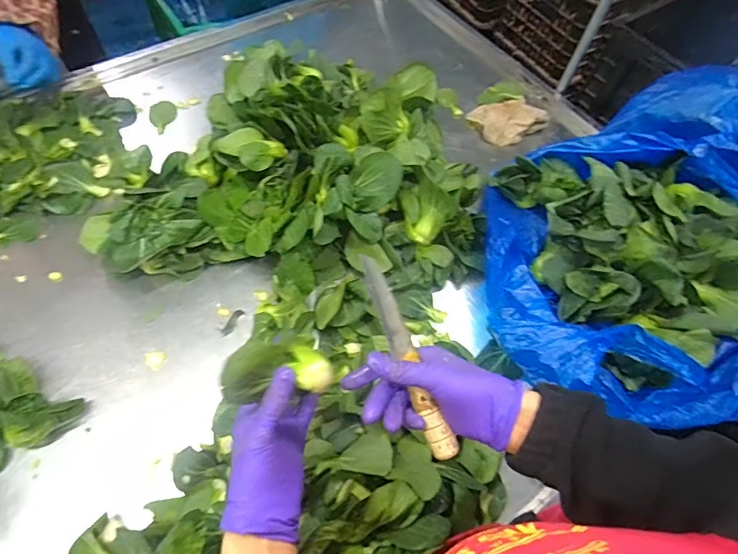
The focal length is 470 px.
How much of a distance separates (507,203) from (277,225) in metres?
0.385

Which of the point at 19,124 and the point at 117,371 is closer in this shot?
the point at 117,371

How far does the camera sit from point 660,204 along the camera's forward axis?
2.286 feet

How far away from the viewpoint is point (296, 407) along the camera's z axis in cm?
47.3

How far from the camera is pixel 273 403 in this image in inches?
15.87

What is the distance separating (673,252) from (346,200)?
49.0 centimetres

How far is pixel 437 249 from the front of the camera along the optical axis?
705mm

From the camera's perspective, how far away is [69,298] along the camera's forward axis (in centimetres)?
69.4

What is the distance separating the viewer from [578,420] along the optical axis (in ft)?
1.247

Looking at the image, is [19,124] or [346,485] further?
[19,124]

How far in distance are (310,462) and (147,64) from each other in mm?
857

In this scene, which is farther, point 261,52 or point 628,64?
point 628,64

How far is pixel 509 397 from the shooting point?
39.6 cm

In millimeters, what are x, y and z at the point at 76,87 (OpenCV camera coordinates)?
(-558, -361, 891)

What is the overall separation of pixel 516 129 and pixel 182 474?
795mm

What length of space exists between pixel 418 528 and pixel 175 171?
1.932 feet

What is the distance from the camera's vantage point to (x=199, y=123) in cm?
88.0

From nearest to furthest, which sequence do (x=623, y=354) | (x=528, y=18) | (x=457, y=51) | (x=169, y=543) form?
(x=169, y=543)
(x=623, y=354)
(x=457, y=51)
(x=528, y=18)

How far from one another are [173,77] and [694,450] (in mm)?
1000

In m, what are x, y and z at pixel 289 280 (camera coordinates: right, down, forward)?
(-0.112, 0.005, 0.660)

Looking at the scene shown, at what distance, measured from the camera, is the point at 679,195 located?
2.405 ft

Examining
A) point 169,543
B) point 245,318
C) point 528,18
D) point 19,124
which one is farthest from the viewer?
point 528,18

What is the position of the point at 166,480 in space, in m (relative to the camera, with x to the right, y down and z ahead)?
(-0.252, 0.254, 0.581)
